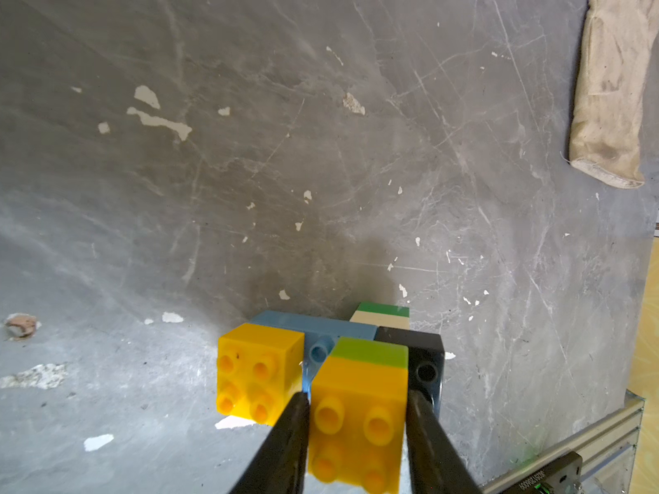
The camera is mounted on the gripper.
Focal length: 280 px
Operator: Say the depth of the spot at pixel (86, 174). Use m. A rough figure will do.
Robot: 0.13 m.
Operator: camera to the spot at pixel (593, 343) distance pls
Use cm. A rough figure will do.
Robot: The camera is 34 cm from the spot at pixel (593, 343).
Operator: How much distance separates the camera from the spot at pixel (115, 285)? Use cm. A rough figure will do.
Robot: 13 cm from the camera.
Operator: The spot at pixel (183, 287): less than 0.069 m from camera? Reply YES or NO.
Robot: NO.
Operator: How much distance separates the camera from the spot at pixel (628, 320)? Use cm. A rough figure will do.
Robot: Estimated at 38 cm.
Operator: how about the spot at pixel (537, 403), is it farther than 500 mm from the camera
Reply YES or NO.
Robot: NO.
